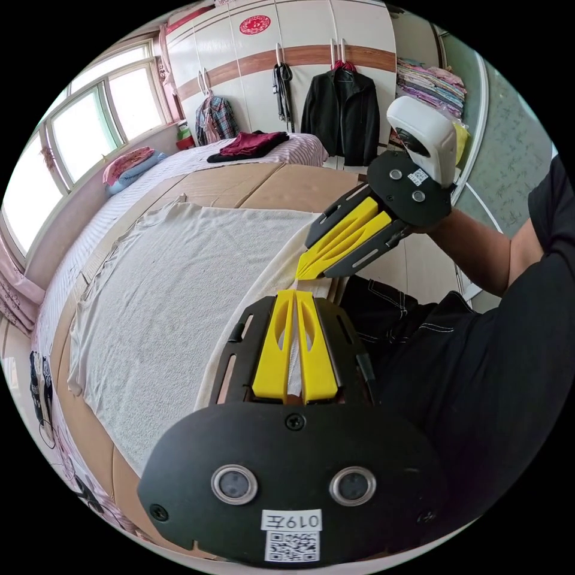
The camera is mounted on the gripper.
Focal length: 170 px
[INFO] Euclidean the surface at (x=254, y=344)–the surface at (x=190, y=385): 22.6 centimeters.
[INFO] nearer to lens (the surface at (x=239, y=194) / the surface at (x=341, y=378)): The surface at (x=341, y=378).
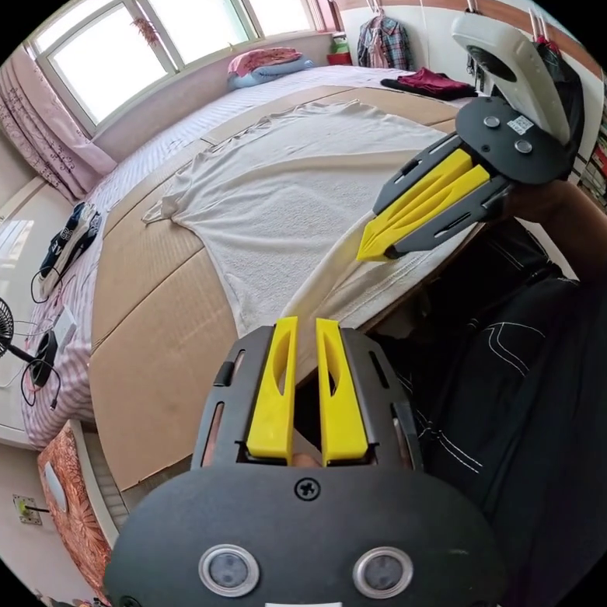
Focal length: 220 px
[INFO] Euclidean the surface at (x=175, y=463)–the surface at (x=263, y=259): 31.9 centimeters.
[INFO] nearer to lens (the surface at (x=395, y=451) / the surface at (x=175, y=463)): The surface at (x=395, y=451).
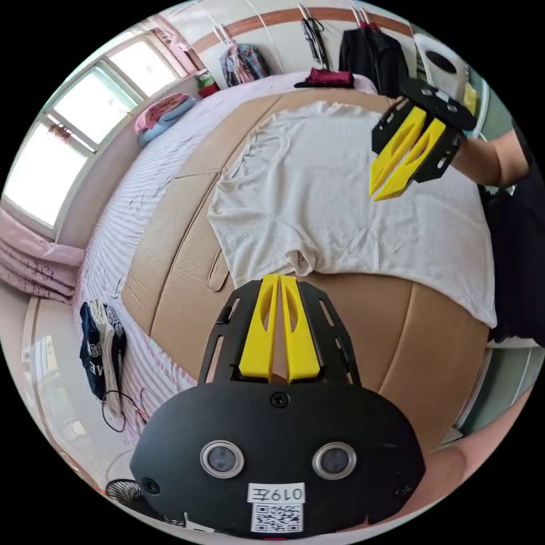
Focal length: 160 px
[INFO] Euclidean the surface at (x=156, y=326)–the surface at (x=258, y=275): 36.5 centimeters.
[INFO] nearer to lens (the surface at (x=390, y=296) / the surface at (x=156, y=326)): The surface at (x=390, y=296).
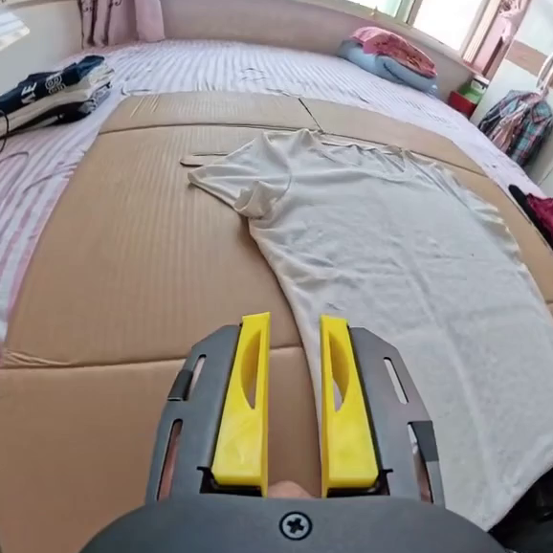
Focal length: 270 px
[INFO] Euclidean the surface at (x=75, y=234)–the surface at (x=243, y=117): 52.6 centimeters.
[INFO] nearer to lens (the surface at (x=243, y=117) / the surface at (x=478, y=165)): The surface at (x=243, y=117).
